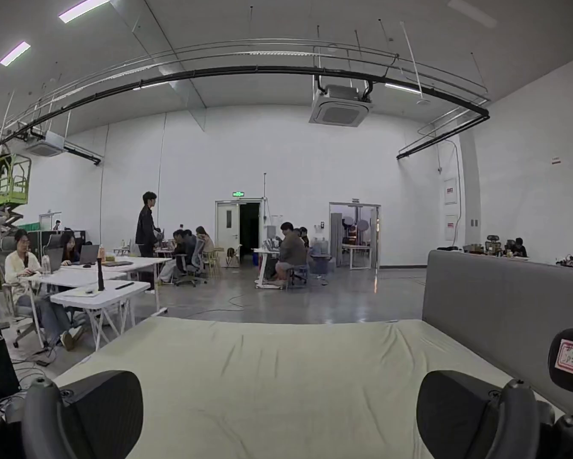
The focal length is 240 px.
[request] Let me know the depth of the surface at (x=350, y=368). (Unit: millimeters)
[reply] It's roughly 946 mm from the lens.
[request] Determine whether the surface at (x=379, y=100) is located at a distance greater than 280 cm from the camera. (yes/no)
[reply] yes
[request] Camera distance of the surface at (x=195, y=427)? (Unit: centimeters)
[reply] The camera is 54.0 cm from the surface at (x=195, y=427).
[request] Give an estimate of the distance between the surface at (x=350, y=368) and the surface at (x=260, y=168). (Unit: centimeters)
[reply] It's about 698.1 cm.
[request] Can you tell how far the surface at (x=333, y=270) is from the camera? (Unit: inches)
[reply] Its depth is about 273.3 in.
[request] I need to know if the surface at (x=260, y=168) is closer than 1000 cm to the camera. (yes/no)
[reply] yes
